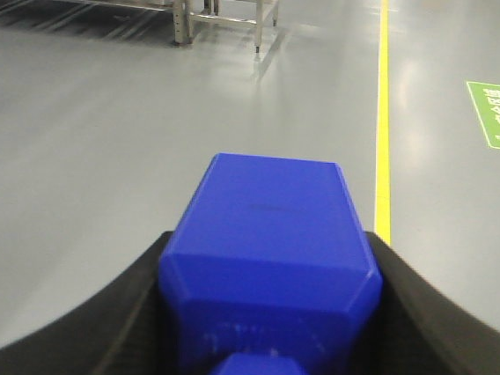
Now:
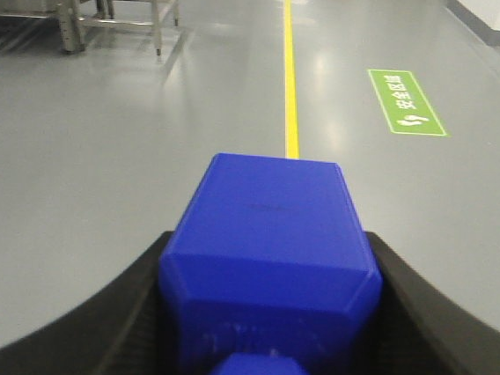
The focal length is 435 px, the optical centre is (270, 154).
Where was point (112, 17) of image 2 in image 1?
[217, 13]
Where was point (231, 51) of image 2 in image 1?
[326, 53]
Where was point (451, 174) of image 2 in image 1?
out of view
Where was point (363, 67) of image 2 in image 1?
[461, 79]
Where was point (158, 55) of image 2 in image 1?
[257, 52]
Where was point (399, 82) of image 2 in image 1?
[499, 97]
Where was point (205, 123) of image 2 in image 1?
[298, 120]
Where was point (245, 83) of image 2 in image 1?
[338, 85]
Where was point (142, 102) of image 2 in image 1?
[240, 95]
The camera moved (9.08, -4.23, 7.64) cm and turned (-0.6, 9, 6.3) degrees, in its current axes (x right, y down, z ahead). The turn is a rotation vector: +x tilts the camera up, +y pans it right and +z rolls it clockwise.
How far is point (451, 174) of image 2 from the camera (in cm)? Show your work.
In image 1: out of view, so can't triangulate
Depth ≈ 185.8 cm
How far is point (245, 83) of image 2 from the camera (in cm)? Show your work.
In image 1: (338, 85)
Lens distortion: small
Without the rotation = (338, 85) rotated by (0.6, -9, -6.3) degrees = (261, 78)
Shift in x = 261 − 245 = 16 px
Pixels from centre = 261 − 270 = -9 px
Depth = (focal length × move right − pixels from centre × move ahead) / shift = (435 × 9.08 − (-9) × 7.64) / 16 = (3949.8 − (-68.76)) / 16 = 4018.56 / 16 = 251.2 cm
